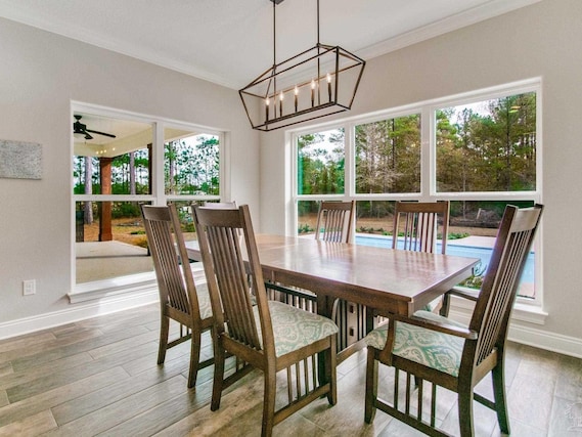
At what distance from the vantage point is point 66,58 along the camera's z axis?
287 centimetres

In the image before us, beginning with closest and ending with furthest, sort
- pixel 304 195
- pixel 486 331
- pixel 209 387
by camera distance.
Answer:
pixel 486 331, pixel 209 387, pixel 304 195

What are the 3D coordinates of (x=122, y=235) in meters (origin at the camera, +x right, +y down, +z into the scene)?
(-1.83, 0.19, 3.42)

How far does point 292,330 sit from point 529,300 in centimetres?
218

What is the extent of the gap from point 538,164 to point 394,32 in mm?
1720

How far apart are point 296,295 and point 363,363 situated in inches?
25.7

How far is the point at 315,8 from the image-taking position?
2576 mm

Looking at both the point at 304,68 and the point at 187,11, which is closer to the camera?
the point at 187,11

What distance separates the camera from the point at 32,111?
2712mm

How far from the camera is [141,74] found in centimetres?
334

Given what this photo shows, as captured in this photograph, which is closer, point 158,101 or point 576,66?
point 576,66

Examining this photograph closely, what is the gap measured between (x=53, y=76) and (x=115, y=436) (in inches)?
116

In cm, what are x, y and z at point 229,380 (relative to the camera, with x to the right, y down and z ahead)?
(-34, 90, 174)

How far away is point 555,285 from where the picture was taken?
233 centimetres

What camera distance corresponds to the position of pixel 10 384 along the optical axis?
6.41 ft

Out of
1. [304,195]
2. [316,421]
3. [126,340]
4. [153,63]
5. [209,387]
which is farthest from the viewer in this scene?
[304,195]

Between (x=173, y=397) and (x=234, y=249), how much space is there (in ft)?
3.50

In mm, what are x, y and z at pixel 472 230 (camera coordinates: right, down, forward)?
(1635, 112, 2807)

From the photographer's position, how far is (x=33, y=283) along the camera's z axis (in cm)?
275

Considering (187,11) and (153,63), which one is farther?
(153,63)

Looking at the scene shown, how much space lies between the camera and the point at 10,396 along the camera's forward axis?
183 centimetres

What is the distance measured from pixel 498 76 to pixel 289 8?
1.78m

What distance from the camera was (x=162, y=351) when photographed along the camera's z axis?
2.14m
